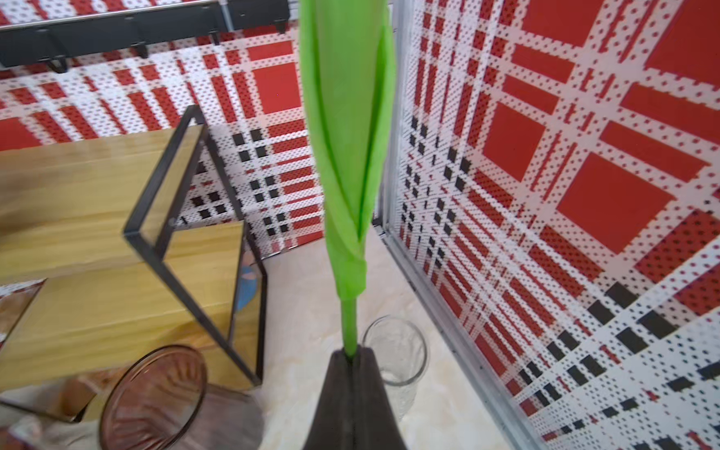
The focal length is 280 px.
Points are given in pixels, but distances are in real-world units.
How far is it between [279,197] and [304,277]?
17.3cm

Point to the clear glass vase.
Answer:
(396,352)

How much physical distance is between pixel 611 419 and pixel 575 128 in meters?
0.319

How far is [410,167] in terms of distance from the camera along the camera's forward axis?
0.582 meters

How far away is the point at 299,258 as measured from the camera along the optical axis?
2.112 ft

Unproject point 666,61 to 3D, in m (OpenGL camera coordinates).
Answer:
(0.220, 0.110, -0.202)

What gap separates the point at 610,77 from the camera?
0.763ft

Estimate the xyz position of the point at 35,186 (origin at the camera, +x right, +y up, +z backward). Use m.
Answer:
(-0.340, 0.038, -0.272)

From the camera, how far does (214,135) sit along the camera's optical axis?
0.454 meters

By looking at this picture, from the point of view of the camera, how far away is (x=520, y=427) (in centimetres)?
46.8

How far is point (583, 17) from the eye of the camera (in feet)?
0.773

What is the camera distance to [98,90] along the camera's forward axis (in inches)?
13.66

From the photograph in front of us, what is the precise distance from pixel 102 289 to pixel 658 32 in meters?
0.661

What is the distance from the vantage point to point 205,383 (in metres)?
0.275

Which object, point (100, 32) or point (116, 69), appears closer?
point (100, 32)

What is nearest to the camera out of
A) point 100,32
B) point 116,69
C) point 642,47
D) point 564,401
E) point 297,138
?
point 642,47

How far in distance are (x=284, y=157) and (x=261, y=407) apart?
0.413 m

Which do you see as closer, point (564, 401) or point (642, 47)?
point (642, 47)
